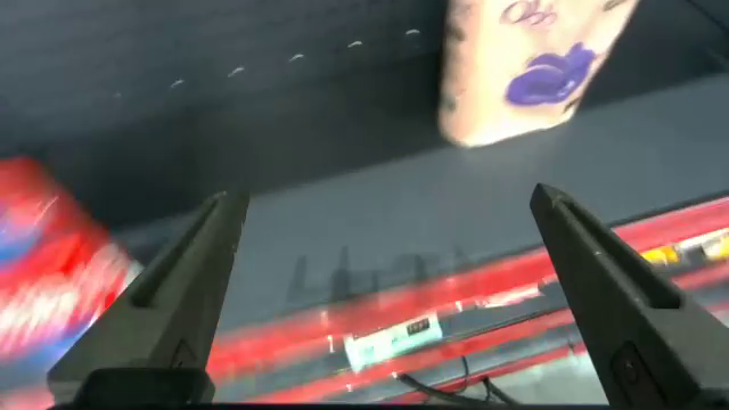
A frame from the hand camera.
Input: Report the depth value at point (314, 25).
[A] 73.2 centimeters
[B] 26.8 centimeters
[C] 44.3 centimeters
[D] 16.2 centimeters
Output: C
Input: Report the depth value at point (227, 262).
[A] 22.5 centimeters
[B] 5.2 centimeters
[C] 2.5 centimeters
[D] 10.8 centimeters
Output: D
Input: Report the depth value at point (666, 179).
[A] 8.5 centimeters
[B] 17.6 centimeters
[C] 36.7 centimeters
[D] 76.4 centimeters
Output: C
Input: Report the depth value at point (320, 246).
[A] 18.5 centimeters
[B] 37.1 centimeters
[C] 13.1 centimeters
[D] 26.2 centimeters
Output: B
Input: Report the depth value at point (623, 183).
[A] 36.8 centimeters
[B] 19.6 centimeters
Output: A
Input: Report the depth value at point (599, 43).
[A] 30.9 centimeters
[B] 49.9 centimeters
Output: A
